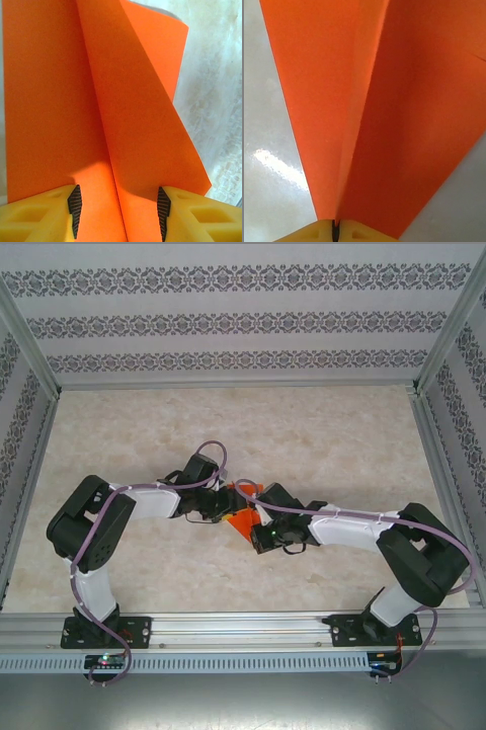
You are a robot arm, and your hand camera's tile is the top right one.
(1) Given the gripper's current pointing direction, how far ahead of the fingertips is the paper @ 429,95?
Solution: 1.2 centimeters
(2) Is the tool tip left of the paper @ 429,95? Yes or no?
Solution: yes
